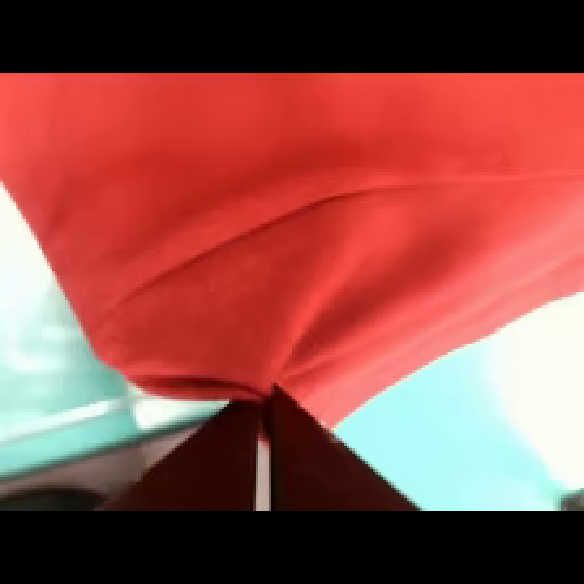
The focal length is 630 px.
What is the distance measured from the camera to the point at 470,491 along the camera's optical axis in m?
0.344

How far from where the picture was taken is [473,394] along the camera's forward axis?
1.016 ft

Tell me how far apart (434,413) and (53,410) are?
0.178 meters

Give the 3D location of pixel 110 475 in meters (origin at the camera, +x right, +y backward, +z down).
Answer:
(-0.071, -0.277, 0.077)

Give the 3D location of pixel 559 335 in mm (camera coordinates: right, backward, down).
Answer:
(139, -304, 16)

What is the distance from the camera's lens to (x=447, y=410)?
31.0 cm

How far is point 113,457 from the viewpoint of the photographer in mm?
272

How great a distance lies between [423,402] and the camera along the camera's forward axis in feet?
0.997

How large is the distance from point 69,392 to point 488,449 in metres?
0.216

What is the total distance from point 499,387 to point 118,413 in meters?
0.184

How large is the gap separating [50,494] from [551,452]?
0.854ft

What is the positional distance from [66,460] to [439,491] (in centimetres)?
19.4

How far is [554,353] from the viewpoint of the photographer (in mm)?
309

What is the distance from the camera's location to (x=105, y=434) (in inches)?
10.52

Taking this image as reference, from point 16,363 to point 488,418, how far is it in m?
0.227

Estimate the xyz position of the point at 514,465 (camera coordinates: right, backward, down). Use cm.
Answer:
(13.3, -34.2, 8.9)

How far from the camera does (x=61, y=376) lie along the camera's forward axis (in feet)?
0.812

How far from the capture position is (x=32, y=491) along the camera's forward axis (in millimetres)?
271
